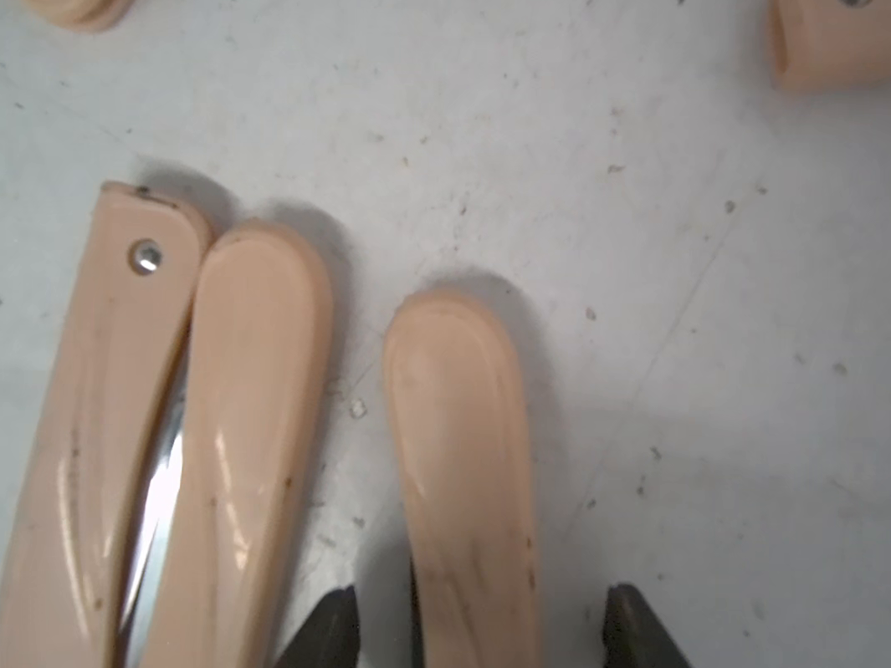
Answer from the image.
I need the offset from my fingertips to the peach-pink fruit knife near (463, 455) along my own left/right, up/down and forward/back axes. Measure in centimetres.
Estimate: 0.3 centimetres left, 2.8 centimetres up and 0.5 centimetres forward.
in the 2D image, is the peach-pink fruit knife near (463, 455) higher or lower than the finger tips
The peach-pink fruit knife near (463, 455) is higher in the 2D image.
